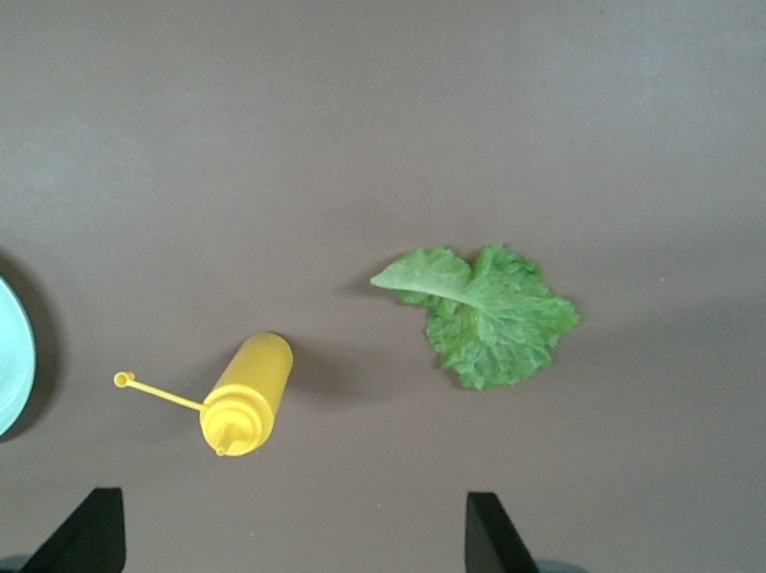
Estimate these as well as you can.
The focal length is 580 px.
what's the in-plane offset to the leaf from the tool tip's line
Right by 0.143 metres, then up by 0.000 metres
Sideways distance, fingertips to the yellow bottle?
Left by 0.049 metres
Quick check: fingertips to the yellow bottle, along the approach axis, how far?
0.198 metres
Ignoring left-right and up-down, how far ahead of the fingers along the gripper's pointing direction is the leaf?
0.313 metres
